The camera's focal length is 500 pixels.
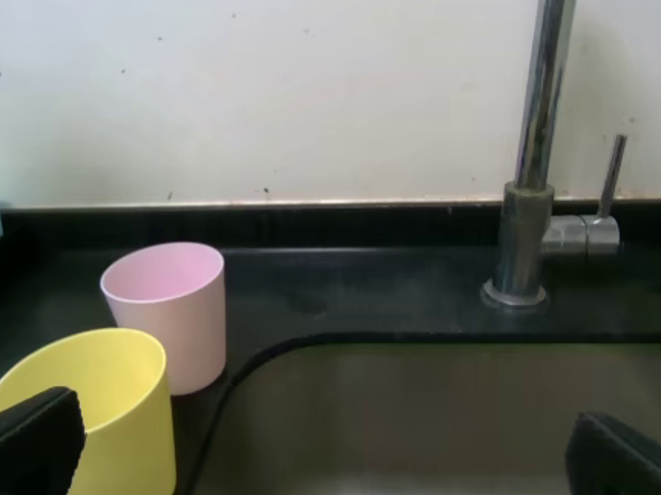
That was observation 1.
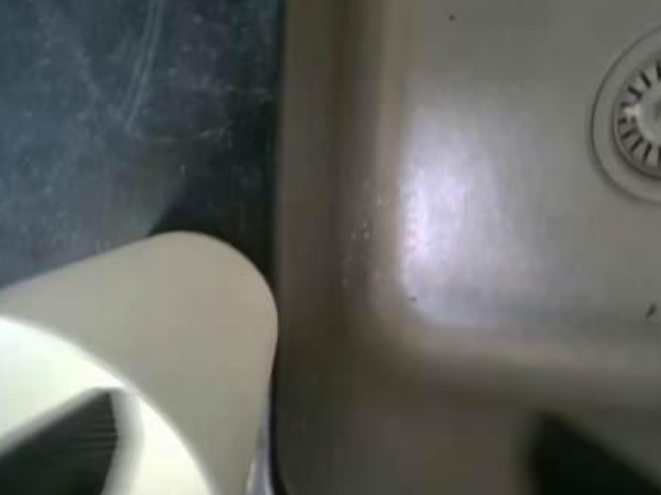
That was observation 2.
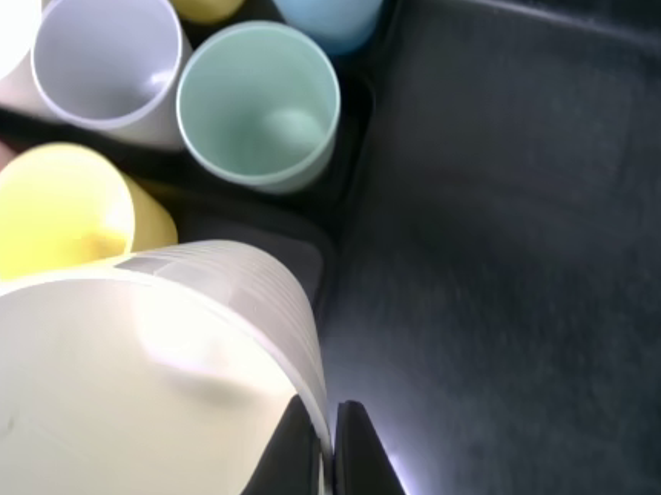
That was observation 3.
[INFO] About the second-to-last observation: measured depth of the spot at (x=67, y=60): 0.152 metres
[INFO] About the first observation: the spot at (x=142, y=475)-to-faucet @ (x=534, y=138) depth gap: 0.144 metres
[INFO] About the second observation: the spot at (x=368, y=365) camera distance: 0.173 metres
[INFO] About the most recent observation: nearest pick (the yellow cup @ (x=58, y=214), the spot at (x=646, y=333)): the yellow cup @ (x=58, y=214)
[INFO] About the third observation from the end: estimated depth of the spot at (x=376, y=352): 0.397 metres
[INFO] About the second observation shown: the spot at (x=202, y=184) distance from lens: 0.159 metres
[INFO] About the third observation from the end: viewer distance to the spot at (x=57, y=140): 0.497 metres
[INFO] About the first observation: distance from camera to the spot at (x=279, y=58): 0.458 metres
